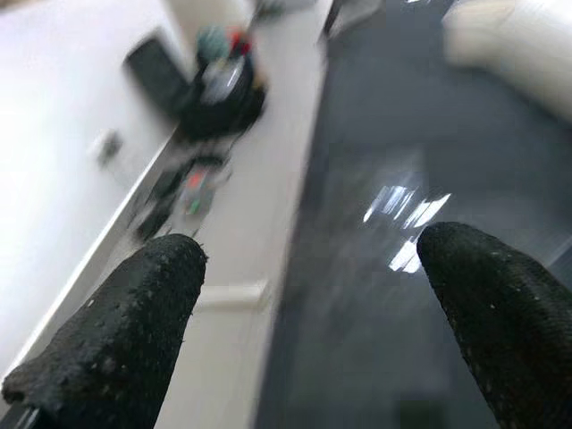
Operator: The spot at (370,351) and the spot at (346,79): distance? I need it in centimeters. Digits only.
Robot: 27.7
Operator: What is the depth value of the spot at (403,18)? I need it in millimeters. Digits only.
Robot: 422
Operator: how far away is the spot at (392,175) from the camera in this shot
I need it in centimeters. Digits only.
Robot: 23.0
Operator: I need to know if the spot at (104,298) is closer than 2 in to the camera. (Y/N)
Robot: N
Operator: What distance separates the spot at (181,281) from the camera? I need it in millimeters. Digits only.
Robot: 86
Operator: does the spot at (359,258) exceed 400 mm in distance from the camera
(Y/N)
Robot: N
